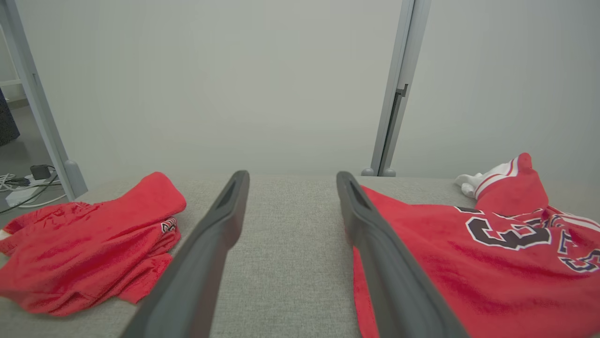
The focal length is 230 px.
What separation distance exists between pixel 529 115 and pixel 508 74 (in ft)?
0.518

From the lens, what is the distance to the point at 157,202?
26.0cm

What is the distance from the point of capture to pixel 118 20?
0.545 m

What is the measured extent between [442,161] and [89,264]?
2.761ft

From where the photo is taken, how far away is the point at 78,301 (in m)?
0.181

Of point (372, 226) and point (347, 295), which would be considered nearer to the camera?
point (372, 226)

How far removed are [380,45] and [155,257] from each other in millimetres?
641

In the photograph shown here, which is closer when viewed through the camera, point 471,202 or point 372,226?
point 372,226

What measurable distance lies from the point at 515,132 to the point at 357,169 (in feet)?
1.629

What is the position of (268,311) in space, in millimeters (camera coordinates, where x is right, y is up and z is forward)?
(-27, -127, 197)

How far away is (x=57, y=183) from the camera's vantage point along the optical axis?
3.295ft

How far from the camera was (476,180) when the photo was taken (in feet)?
1.197

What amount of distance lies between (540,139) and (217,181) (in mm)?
959

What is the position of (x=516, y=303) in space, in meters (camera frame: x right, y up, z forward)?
(0.182, -0.117, 0.182)

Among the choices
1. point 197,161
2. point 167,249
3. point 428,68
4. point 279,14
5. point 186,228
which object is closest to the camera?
point 167,249

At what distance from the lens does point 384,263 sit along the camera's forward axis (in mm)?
65

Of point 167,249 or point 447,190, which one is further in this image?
point 447,190

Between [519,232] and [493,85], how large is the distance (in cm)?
57.1

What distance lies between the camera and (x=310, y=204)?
1.116ft

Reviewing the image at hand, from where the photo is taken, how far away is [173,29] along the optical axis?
55.8 centimetres

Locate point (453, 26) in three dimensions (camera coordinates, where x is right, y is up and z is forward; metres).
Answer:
(0.389, 0.347, 0.563)

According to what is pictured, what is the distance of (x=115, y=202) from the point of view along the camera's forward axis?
0.839 feet

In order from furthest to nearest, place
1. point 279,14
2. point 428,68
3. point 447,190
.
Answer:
point 428,68 → point 279,14 → point 447,190
